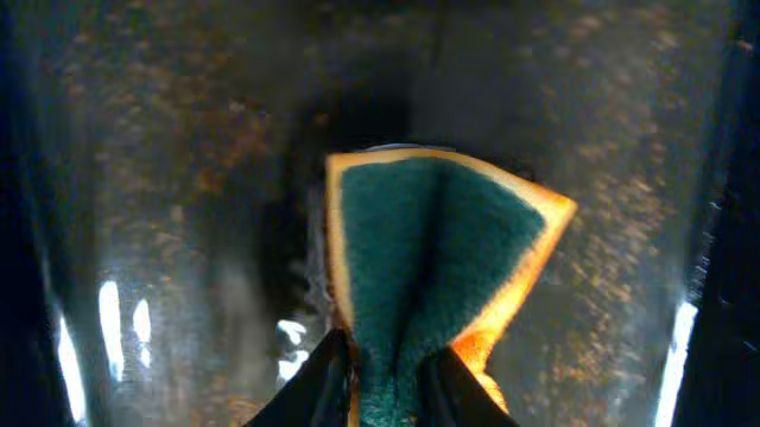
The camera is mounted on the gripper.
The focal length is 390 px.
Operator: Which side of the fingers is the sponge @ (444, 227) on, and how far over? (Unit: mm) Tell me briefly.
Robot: About 15 millimeters to the right, I think.
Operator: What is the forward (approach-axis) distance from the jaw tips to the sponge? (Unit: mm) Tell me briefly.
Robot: 7 millimeters ahead.
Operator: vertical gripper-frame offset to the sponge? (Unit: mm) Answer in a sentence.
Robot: Offset is 31 millimeters up.
